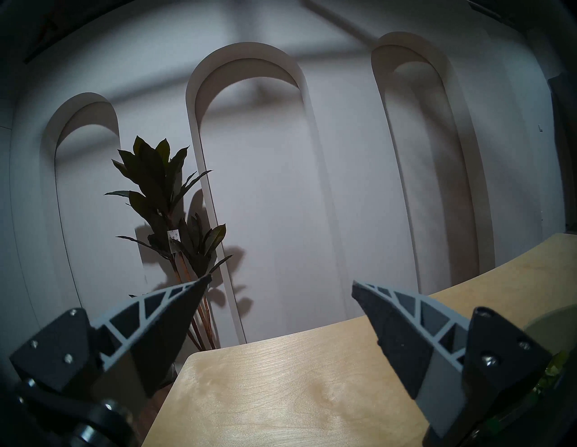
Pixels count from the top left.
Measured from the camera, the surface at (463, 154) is six feet away.
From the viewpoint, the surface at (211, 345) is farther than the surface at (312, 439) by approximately four feet.
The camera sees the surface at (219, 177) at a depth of five feet.
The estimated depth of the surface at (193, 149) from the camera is five feet.
